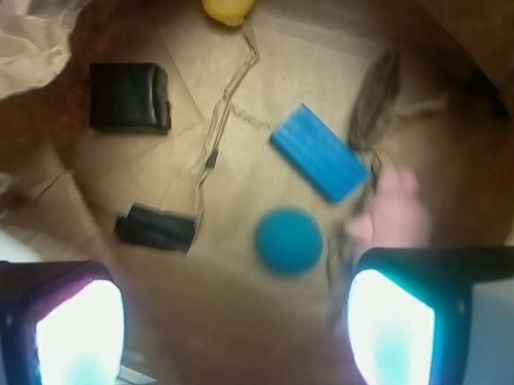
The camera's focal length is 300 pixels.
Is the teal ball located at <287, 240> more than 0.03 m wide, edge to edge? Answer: Yes.
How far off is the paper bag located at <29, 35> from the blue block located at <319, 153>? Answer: ~0.163 m.
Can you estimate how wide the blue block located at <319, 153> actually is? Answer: ~0.032 m.
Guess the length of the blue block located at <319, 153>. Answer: ~0.062 m.
